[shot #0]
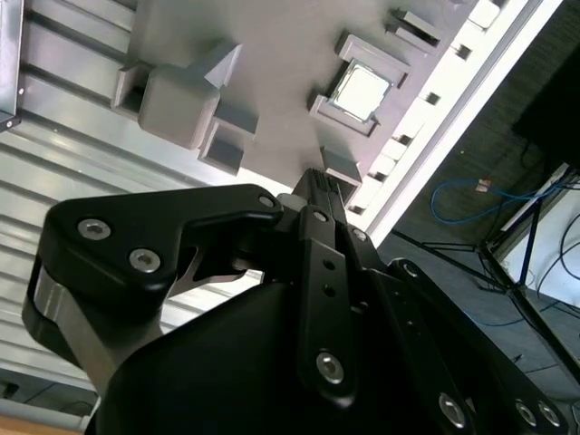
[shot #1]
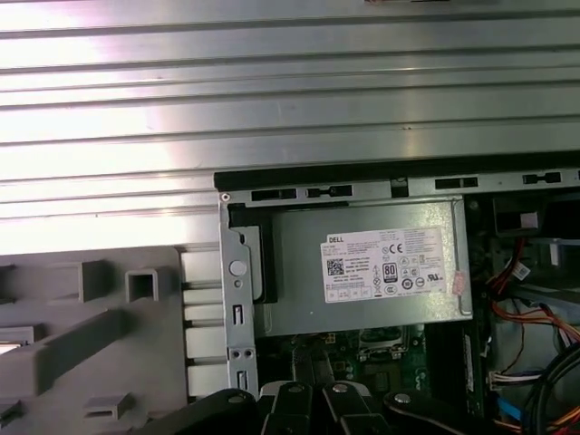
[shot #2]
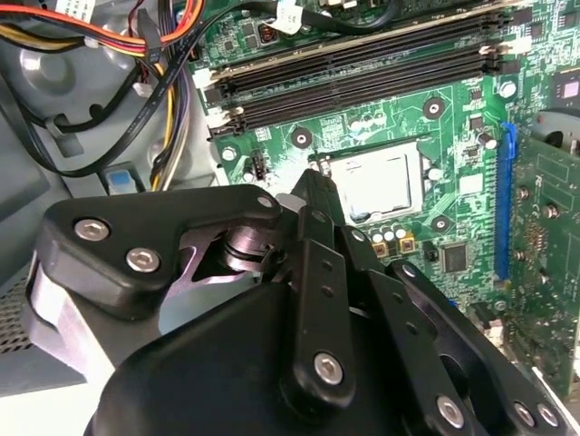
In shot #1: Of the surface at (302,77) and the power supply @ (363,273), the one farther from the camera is the surface at (302,77).
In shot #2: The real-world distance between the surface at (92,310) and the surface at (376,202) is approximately 178 millimeters.
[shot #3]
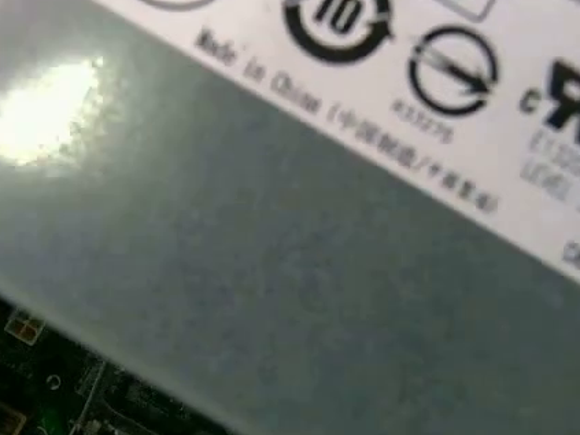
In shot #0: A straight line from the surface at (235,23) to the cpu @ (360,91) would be 105 millimeters long.
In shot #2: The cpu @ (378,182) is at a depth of 214 millimeters.
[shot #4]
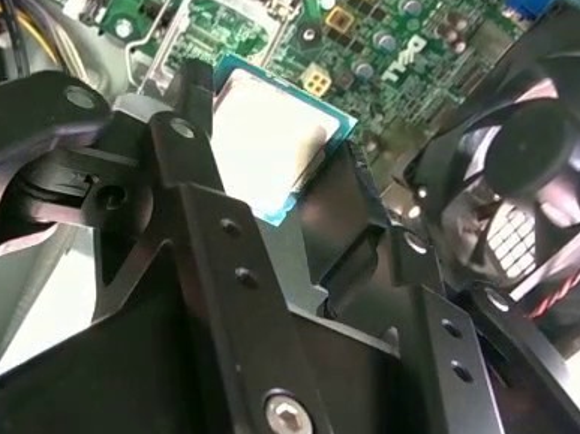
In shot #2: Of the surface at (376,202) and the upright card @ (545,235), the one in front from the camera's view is the upright card @ (545,235).
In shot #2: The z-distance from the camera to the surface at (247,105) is 195 millimeters.
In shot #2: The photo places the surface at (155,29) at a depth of 146 millimeters.
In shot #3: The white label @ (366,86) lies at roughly 35 millimeters from the camera.
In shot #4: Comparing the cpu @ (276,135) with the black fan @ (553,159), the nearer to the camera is the cpu.
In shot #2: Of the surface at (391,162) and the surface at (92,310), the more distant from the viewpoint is the surface at (391,162).
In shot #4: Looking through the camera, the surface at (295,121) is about 148 millimeters away.
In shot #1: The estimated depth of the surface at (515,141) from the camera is 394 millimeters.
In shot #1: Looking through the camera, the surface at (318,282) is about 223 millimeters away.
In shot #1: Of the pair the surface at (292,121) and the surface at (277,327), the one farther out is the surface at (292,121).
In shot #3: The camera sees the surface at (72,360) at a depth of 168 millimeters.
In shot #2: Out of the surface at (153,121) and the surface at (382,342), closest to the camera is the surface at (382,342).
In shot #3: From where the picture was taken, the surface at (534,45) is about 36 millimeters away.
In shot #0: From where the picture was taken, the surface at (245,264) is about 112 millimeters away.
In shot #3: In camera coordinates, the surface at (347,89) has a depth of 34 millimeters.
